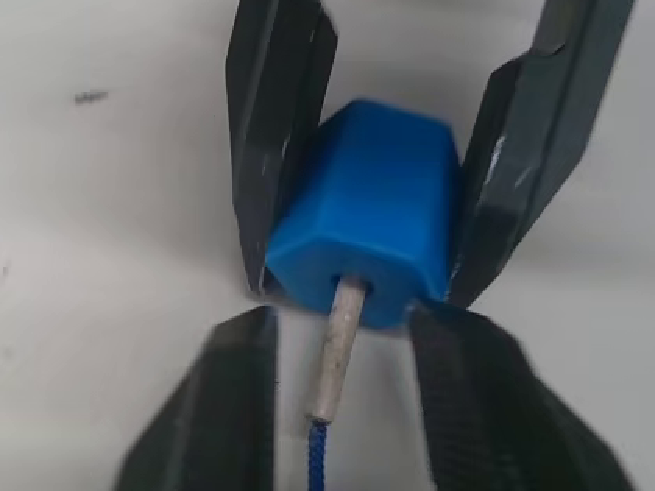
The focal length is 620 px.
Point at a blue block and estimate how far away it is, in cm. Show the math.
Pixel: (371, 208)
Edge pixels: (297, 192), (450, 237)
Size in the image = sqrt((450 - 297)^2 + (237 - 192)^2) = 159 px
Actual size: about 2.6 cm
Depth = focal length * actual size / size in the image = 620 * 2.6 / 159 = 10.1 cm
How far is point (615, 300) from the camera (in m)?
0.121
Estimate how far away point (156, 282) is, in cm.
11.7
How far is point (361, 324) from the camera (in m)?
0.114
